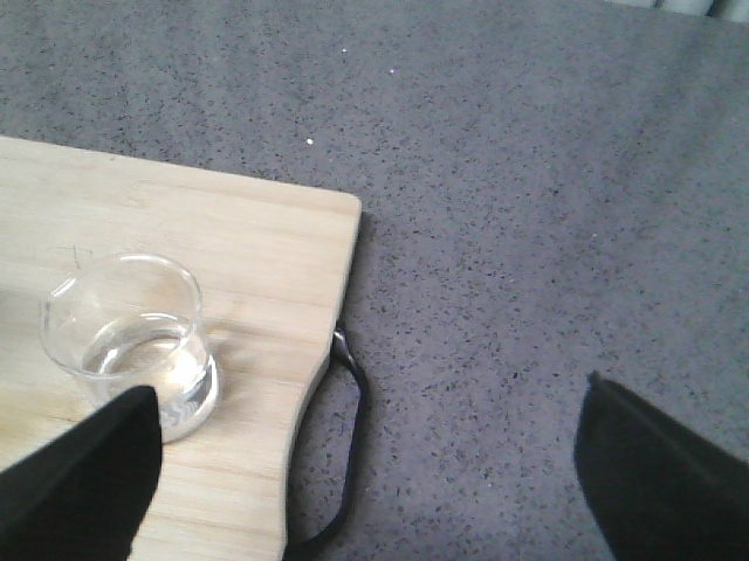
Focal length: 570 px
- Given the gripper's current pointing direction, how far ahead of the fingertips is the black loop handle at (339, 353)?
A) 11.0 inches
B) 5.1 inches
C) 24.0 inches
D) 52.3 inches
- B
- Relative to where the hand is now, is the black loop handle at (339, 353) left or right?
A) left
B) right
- A
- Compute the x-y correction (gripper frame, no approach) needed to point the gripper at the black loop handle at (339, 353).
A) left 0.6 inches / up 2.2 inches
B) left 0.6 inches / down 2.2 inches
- B
